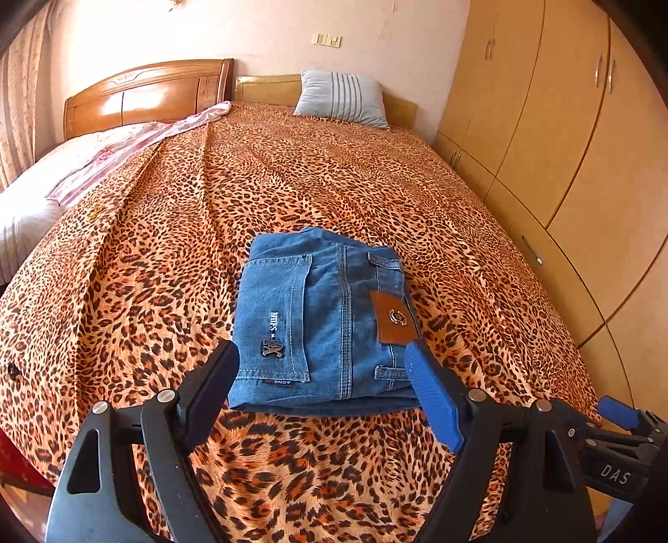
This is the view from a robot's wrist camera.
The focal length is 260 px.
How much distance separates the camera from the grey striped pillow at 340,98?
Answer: Approximately 44.7 inches.
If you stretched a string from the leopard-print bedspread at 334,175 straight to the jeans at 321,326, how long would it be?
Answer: 18.1 inches
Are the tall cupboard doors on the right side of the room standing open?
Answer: No, the cupboard doors are closed.
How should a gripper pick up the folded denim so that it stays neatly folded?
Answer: Grip all the layers together firmly from both sides and lift slowly while keeping it level.
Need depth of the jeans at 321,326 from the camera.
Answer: It's 9.4 inches away.
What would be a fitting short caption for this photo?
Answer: Gripper reaching for folded denim on a bed
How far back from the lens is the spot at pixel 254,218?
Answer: I'd say 16.6 inches.
